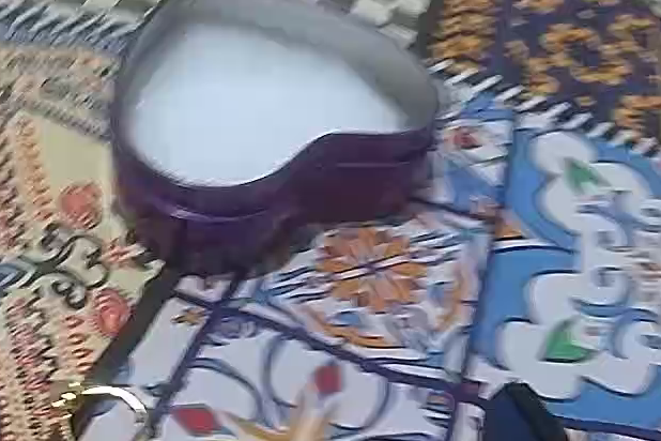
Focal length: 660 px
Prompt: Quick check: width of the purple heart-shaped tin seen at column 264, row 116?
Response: Approximately 92 mm

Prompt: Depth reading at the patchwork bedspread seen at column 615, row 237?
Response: Approximately 196 mm

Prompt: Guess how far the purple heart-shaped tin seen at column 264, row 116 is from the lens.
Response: Approximately 195 mm

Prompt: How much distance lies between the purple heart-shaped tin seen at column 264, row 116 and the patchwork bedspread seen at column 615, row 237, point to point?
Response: Approximately 124 mm

